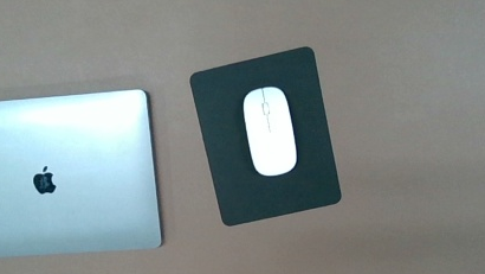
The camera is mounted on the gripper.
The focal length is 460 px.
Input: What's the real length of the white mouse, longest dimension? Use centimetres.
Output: 11.1
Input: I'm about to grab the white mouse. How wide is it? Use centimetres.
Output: 5.7
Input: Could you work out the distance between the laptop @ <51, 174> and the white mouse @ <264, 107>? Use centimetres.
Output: 29.7
